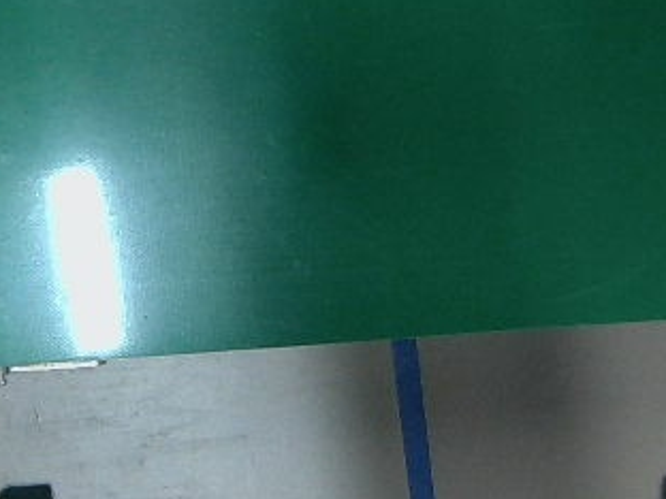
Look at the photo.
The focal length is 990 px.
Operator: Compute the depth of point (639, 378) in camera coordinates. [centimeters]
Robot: roughly 41 cm
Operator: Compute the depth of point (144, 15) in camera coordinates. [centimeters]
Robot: roughly 32 cm
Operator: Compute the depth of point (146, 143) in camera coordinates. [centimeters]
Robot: roughly 33 cm
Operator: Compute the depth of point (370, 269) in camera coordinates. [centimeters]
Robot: roughly 34 cm
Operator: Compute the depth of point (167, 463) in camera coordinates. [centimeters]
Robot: roughly 41 cm
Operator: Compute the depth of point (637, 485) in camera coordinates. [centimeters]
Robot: roughly 42 cm
